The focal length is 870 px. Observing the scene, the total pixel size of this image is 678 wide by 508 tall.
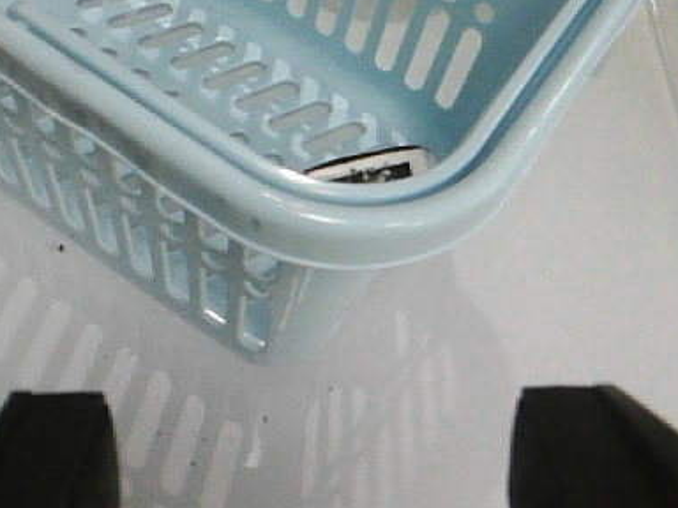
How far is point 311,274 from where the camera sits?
28.4 cm

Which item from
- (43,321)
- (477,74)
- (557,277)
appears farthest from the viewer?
(557,277)

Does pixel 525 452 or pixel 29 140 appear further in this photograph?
pixel 29 140

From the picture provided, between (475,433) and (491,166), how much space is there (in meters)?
0.194

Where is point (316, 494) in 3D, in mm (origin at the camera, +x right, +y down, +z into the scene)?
(-10, 102, 374)

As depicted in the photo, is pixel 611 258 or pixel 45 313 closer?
pixel 45 313

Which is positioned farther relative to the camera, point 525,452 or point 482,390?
point 482,390

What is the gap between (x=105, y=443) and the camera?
0.108 metres

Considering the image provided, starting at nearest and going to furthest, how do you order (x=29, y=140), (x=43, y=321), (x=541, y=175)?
1. (x=29, y=140)
2. (x=43, y=321)
3. (x=541, y=175)

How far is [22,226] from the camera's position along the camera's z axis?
1.339 ft

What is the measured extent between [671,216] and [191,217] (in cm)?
29.6

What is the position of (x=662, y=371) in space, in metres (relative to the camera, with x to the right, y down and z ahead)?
(0.156, 0.056, 0.433)

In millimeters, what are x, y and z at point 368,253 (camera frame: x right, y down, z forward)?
(8, 0, 229)

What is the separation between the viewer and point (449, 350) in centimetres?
41.8

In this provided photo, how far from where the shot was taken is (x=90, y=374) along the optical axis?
381 millimetres

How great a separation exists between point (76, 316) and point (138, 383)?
0.142ft

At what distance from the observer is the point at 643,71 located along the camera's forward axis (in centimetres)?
53.2

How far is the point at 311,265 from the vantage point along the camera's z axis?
232 millimetres

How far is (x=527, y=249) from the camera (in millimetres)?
454

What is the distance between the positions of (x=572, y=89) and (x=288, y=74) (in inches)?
9.17

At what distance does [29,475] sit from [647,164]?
0.458 m

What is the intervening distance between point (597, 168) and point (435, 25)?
127 mm

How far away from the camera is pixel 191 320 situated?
1.293ft
